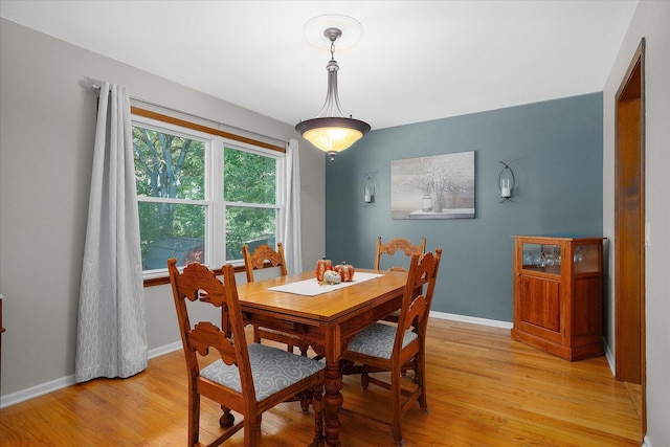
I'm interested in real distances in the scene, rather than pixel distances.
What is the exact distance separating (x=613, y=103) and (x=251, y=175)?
3.42m

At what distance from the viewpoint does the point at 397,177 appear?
4.43m

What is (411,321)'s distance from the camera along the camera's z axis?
6.04 feet

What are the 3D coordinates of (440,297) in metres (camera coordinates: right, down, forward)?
(1.23, 0.87, 4.18)

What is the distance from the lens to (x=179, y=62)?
2.82 m

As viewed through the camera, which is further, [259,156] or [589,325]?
[259,156]

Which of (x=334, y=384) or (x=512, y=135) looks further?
(x=512, y=135)

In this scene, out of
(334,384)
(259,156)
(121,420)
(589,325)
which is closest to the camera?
(334,384)

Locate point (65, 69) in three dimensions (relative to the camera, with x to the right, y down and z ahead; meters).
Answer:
(-1.90, -1.08, 2.52)

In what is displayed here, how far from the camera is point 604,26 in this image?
230cm

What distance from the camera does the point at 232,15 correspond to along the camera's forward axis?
2189 millimetres

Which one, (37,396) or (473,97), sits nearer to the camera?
(37,396)

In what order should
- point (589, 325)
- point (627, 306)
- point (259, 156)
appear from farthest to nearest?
point (259, 156)
point (589, 325)
point (627, 306)

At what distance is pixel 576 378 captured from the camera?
258cm

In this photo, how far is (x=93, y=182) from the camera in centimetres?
257

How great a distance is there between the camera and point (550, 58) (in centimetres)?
272

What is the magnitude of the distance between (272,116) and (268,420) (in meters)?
3.20

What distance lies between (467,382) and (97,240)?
9.27 ft

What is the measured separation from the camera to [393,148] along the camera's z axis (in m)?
4.49

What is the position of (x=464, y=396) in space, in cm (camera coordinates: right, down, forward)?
(84, 112, 232)

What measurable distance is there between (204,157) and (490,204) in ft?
9.99

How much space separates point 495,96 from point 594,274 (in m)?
1.84

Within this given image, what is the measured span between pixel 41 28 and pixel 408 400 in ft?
10.7
